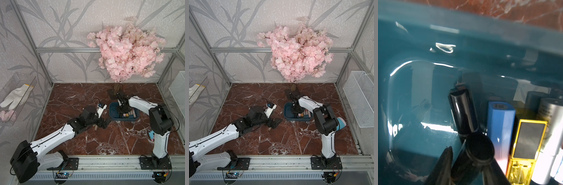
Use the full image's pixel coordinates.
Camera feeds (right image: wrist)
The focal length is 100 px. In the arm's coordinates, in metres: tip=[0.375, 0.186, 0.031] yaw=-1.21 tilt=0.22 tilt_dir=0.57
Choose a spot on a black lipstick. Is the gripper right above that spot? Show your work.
Black lipstick: pixel (479, 147)
Spot straight below the gripper: (466, 152)
Gap right in the image ≈ 0.009 m
Gap up in the image ≈ 0.023 m
Image right, in the arm's axes = (cos(yaw), sin(yaw)) = (cos(-1.21), sin(-1.21)) = (0.353, -0.936)
Image up, in the arm's axes = (-sin(yaw), cos(yaw)) = (0.936, 0.353)
Move = gap right × image right + gap up × image up = 0.009 × (0.353, -0.936) + 0.023 × (0.936, 0.353) = (0.025, 0.000) m
New position = tip + move = (0.375, 0.186) + (0.025, 0.000) = (0.400, 0.186) m
Length of the move = √(0.025² + 0.000²) = 0.025 m
Lined up (within 0.02 m)? 0.025 ≥ 0.02, so no
